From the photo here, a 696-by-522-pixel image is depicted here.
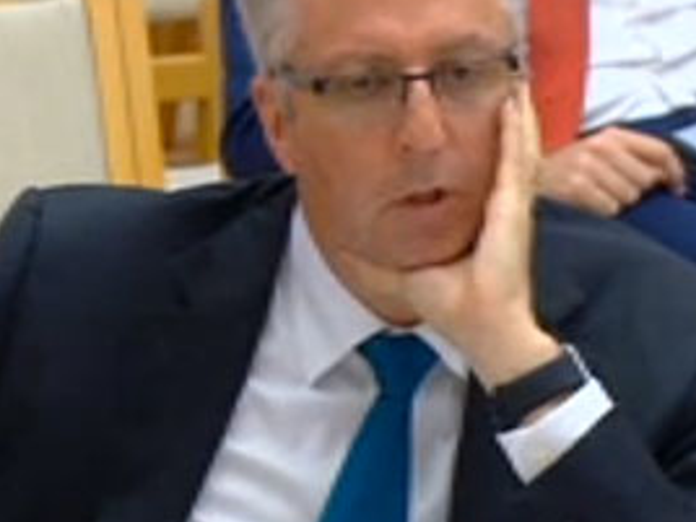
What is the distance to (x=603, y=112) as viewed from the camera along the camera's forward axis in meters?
7.10

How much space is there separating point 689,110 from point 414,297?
267 centimetres

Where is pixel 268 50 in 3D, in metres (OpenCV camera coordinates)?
(-0.05, -0.12, 4.66)

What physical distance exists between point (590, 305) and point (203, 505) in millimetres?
258

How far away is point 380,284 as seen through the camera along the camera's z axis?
4582mm

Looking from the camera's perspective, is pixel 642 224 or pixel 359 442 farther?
pixel 642 224

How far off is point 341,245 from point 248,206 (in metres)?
0.19

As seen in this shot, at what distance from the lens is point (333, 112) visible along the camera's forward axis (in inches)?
179

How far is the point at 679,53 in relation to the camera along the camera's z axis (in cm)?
719

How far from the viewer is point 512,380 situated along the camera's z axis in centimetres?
440

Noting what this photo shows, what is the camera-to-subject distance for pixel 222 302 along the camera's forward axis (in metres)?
4.67

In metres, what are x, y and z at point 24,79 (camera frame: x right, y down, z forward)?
(-0.27, -0.15, 6.72)

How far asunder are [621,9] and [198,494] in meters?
2.55

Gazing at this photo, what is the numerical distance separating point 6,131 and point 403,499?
2191mm

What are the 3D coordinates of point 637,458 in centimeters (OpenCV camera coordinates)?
(16, 11, 434)

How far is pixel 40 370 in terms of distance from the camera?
466cm

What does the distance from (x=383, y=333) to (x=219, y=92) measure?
3.20 meters

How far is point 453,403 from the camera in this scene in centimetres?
465

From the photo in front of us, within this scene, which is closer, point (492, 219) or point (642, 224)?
point (492, 219)

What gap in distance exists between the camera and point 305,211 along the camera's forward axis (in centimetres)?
469
